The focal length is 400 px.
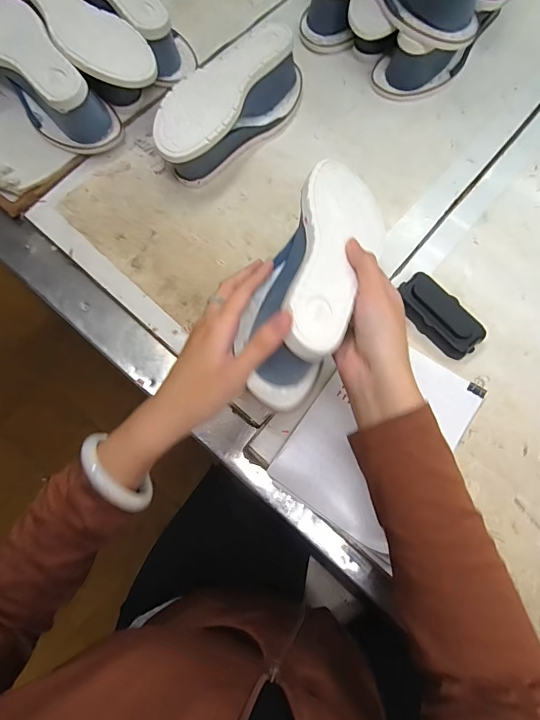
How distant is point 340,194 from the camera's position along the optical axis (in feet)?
1.300

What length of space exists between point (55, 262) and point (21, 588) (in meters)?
0.393

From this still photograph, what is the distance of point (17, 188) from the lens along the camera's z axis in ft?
1.698

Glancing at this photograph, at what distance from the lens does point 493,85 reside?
59.0 centimetres

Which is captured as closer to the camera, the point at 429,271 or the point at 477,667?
the point at 477,667

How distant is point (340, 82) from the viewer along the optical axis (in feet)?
1.942

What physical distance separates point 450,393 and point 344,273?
0.200 metres

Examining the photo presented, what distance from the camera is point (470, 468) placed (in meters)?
0.428

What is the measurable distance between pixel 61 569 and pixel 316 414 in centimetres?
26.7

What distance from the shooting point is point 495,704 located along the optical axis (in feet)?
0.838

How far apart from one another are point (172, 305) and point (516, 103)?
0.571 metres

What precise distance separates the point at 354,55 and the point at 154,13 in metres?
0.290

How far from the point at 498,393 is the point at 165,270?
0.419 meters

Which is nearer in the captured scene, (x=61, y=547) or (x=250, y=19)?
(x=61, y=547)

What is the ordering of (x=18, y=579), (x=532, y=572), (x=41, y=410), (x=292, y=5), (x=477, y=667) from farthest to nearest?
(x=41, y=410), (x=292, y=5), (x=532, y=572), (x=18, y=579), (x=477, y=667)

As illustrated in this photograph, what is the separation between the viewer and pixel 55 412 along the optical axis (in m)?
1.354

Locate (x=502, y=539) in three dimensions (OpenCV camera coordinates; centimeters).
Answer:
(23.7, 18.2, 40.8)

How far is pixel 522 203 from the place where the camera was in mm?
527

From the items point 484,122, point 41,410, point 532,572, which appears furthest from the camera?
point 41,410

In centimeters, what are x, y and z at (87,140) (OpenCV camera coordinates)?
(-24.7, -29.7, 54.3)

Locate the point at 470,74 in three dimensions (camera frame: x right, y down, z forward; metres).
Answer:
(0.298, -0.423, 0.594)

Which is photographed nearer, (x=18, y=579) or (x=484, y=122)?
(x=18, y=579)

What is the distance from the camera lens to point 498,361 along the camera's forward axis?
18.24 inches
